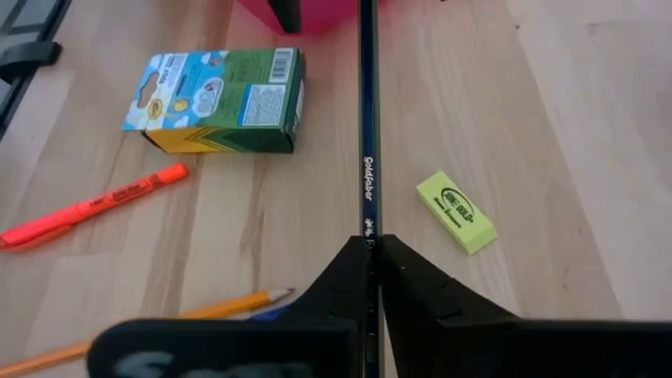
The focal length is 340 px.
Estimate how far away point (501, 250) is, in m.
0.187
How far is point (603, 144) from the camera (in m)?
0.206
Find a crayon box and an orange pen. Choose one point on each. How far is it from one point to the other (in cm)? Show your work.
Crayon box: pixel (219, 100), depth ≈ 22.6 cm
Orange pen: pixel (90, 205), depth ≈ 22.7 cm
Gap across the image ≈ 11.2 cm
Depth gap = 22.7 - 22.6 = 0.1 cm
Distance = √(gap across the image² + depth gap²) = √(11.2² + 0.1²) = 11.2 cm
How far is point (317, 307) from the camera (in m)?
0.062
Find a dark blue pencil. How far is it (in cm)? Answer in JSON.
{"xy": [366, 158], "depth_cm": 11.2}
